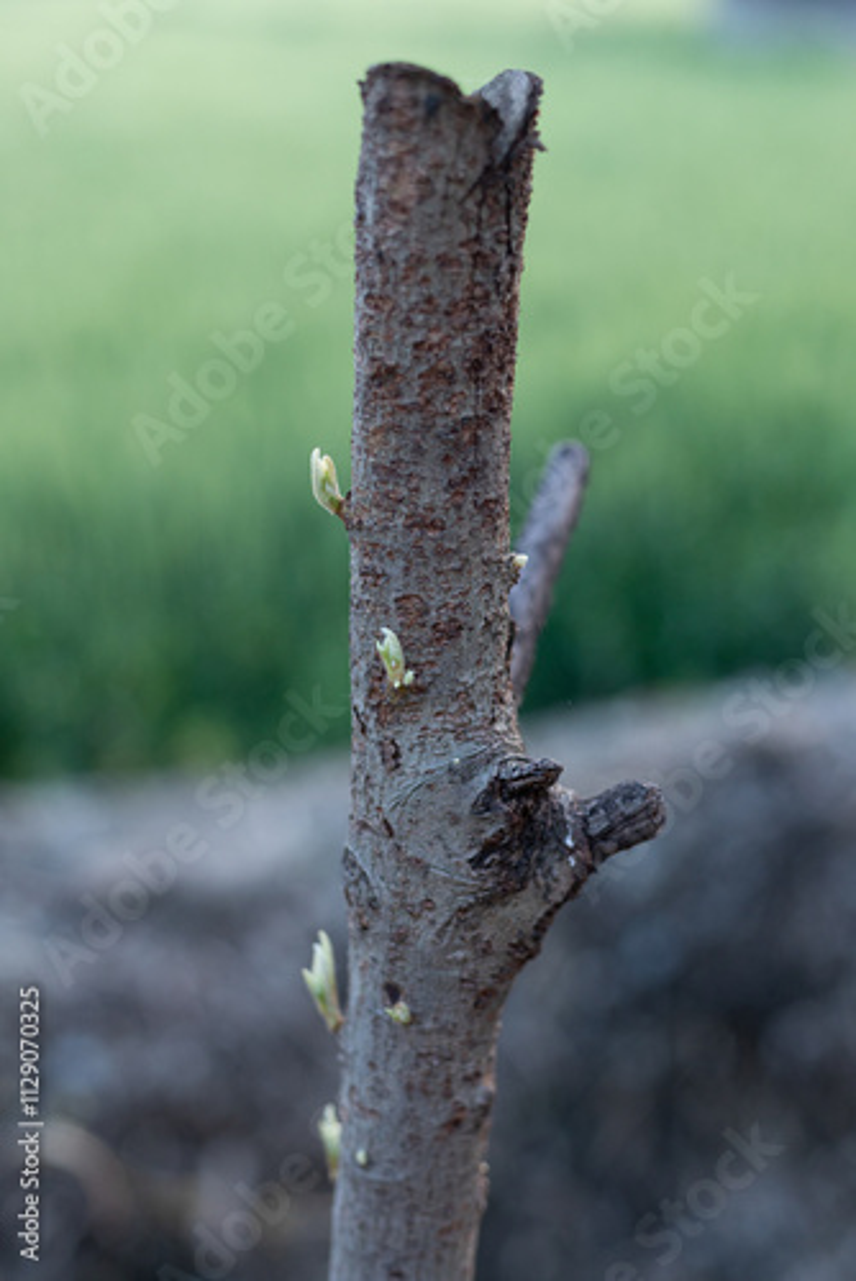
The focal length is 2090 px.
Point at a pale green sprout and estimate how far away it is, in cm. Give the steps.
Position in the image: (324, 982)
Edge pixels: (319, 931), (331, 1031)
Apparent span = √((331 − 319)² + (1031 − 931)²) = 101 px
Actual span ≈ 1.7 cm
Distance from the camera = focal length × actual span / apparent span = 2090 × 1.7 / 101 = 35.2 cm
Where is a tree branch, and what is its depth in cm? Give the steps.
Position in the image: (544, 552)
Edge pixels: (518, 705), (572, 441)
Apparent span = √((572 − 518)² + (705 − 441)²) = 269 px
Actual span ≈ 5.2 cm
Distance from the camera = focal length × actual span / apparent span = 2090 × 5.2 / 269 = 40.4 cm
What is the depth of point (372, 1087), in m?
0.347
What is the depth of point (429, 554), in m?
0.315
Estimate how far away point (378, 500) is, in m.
0.314
